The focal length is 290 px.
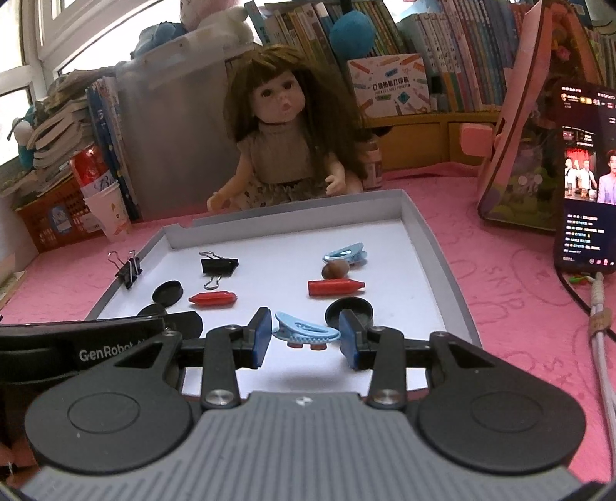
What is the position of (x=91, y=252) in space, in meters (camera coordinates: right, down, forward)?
(-0.402, 0.012, 0.432)

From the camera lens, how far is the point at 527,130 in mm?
194

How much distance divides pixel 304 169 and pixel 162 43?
0.37 metres

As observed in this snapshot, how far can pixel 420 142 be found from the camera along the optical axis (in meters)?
0.40

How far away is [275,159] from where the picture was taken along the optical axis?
0.36 meters

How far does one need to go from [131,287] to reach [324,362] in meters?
0.23

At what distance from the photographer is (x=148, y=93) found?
15.74 inches

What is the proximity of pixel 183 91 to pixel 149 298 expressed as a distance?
34.4 cm

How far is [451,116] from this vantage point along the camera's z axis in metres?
0.37

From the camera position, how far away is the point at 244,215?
32.8 centimetres

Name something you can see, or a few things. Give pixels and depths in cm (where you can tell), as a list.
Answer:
- black open lid (359, 307)
- white shallow tray (416, 227): 25.2 cm
- light blue clip (303, 331): 12.1 cm

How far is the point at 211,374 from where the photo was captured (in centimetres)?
6.5

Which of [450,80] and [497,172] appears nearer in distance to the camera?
[497,172]

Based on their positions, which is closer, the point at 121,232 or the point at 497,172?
the point at 497,172

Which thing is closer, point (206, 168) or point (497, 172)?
point (497, 172)

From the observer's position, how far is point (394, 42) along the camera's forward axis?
0.38 meters

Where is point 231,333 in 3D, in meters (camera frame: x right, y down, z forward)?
(-0.025, 0.030, 0.094)

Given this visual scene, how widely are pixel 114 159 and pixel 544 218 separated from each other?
2.159ft
